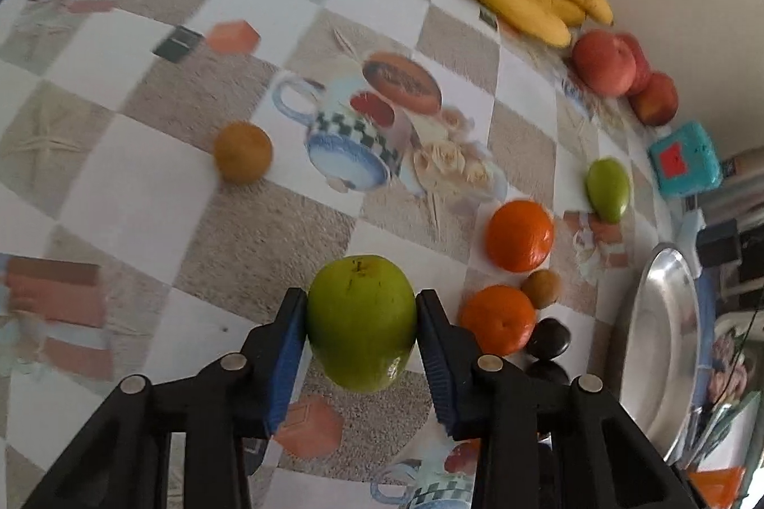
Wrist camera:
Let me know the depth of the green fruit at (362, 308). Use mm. That's 101 mm.
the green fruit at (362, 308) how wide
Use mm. I'd put it at 36 mm.
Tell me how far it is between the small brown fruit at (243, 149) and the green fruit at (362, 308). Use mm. I'd say 80 mm.
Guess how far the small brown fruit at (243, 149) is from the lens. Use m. Roughly 0.134 m from the viewpoint.
